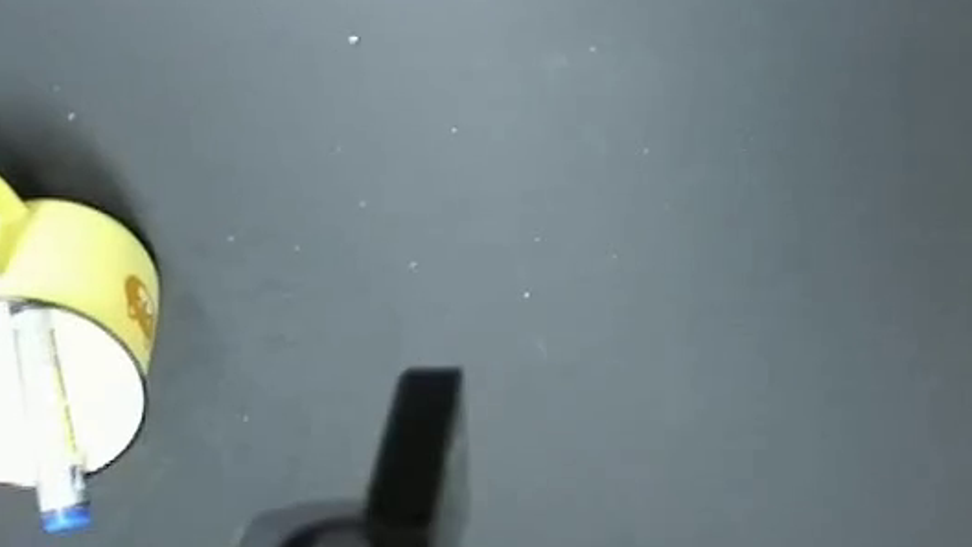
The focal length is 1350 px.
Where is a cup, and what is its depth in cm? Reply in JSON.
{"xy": [81, 267], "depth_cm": 54.4}
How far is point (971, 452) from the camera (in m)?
0.757
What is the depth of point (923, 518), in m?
0.780
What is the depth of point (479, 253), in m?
0.632
